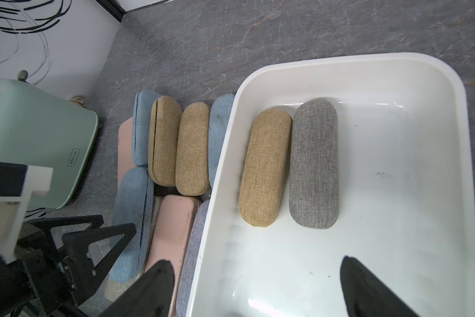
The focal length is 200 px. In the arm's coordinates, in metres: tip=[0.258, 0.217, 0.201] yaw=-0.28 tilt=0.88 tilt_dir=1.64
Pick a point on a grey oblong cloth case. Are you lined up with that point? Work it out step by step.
Grey oblong cloth case: at (314, 159)
Going straight down, the gripper lands at: (312, 246)
Gap right in the picture ≈ 0.016 m
Gap up in the picture ≈ 0.096 m
Picture right, in the arm's axes = (cos(yaw), sin(yaw)) = (cos(-0.28), sin(-0.28)) = (0.961, -0.276)
Picture up, in the arm's axes = (-sin(yaw), cos(yaw)) = (0.276, 0.961)
Move = gap right * picture right + gap up * picture up = 0.016 * (0.961, -0.276) + 0.096 * (0.276, 0.961) = (0.042, 0.088) m
New position = tip + move = (0.258, 0.217) + (0.042, 0.088) = (0.300, 0.305) m
Length of the move = sqrt(0.042^2 + 0.088^2) = 0.098 m
Lined up (within 0.02 m)? 0.098 >= 0.02, so no
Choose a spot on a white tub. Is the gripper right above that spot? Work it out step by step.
White tub: at (267, 285)
Going straight down, the gripper lands at: (312, 246)
Gap right in the picture ≈ -0.062 m
Gap up in the picture ≈ -0.047 m
Picture right, in the arm's axes = (cos(yaw), sin(yaw)) = (cos(-0.28), sin(-0.28)) = (0.961, -0.276)
Picture up, in the arm's axes = (-sin(yaw), cos(yaw)) = (0.276, 0.961)
Move = gap right * picture right + gap up * picture up = -0.062 * (0.961, -0.276) + (-0.047) * (0.276, 0.961) = (-0.073, -0.028) m
New position = tip + move = (0.258, 0.217) + (-0.073, -0.028) = (0.185, 0.189) m
Length of the move = sqrt((-0.073)^2 + (-0.028)^2) = 0.078 m
Lined up (within 0.02 m)? 0.078 >= 0.02, so no
